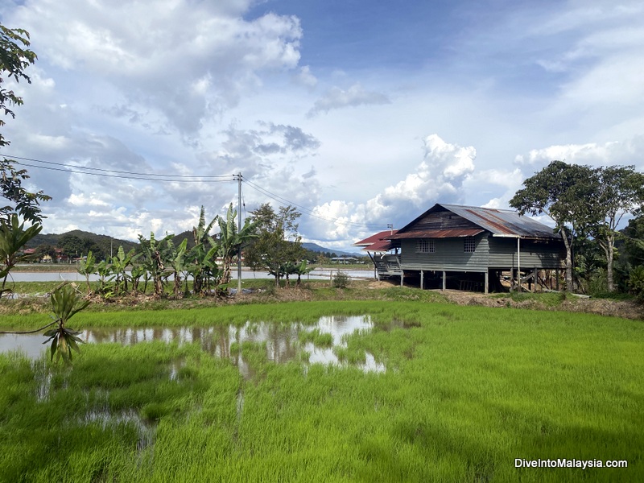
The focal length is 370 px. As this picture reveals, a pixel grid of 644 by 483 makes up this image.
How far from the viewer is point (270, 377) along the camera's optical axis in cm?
668

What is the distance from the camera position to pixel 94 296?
16219mm

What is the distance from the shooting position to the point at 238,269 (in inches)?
795

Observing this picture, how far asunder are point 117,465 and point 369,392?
3.57 m

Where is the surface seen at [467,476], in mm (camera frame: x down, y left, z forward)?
(2273, -1403, 3551)

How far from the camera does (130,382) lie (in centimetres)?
636

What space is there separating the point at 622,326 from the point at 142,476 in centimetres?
1385

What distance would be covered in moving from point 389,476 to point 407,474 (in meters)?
0.20

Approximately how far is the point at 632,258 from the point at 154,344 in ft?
69.5

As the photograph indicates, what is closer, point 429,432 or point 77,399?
point 429,432

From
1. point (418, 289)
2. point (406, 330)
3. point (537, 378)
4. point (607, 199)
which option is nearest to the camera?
point (537, 378)

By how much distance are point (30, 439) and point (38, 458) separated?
512 millimetres

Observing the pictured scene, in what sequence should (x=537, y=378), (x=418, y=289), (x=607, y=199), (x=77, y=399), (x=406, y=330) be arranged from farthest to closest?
(x=418, y=289), (x=607, y=199), (x=406, y=330), (x=537, y=378), (x=77, y=399)

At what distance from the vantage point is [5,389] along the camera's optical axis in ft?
17.9

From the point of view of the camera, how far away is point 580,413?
4906 mm

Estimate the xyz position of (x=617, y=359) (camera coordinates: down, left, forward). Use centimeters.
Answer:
(245, -612, 763)

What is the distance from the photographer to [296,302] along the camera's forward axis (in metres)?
19.2

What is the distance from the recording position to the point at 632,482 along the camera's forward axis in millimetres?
3266

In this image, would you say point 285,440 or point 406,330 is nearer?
point 285,440

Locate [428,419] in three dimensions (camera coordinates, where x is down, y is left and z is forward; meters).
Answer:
(2.29, -1.38, 4.75)

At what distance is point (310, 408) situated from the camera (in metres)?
5.20

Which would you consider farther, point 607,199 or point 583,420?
point 607,199

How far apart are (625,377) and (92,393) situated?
891cm
